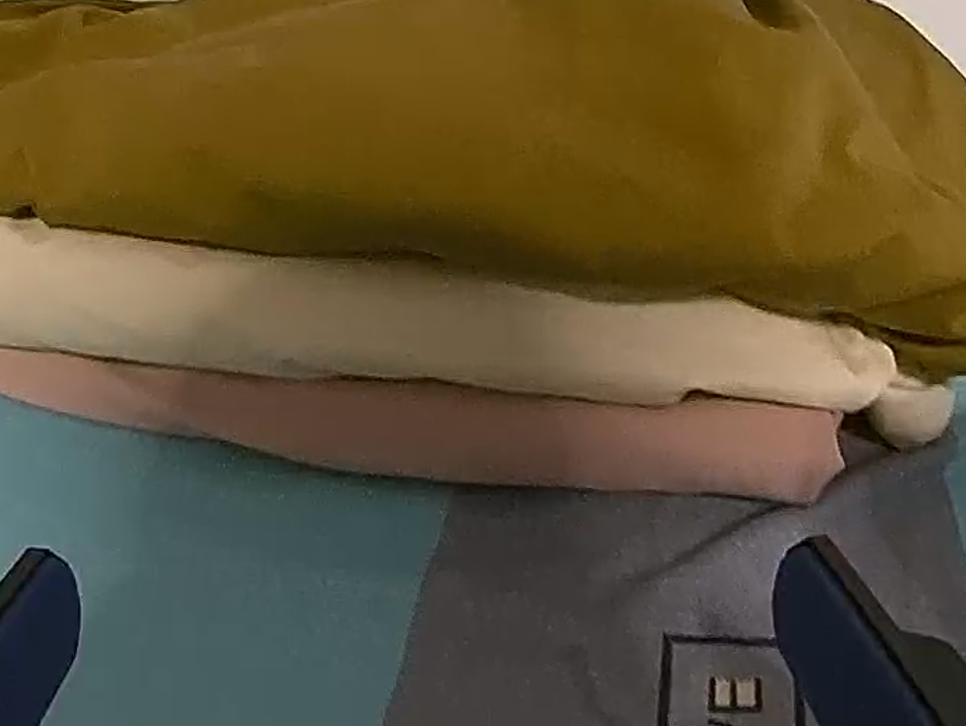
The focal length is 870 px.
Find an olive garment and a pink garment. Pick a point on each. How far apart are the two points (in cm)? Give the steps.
Olive garment: pixel (448, 145), depth ≈ 23.4 cm
Pink garment: pixel (419, 418), depth ≈ 25.1 cm
Difference across the image ≈ 7.7 cm
Depth difference = 25.1 - 23.4 = 1.7 cm
Distance = √(difference across the image² + depth difference²) = √(7.7² + 1.7²) = 7.9 cm
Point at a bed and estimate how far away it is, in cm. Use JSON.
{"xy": [195, 691], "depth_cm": 20.3}
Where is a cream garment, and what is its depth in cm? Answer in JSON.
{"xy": [308, 311], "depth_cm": 24.9}
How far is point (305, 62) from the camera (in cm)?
26.3
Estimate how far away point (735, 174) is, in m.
0.216
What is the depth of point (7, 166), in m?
0.276
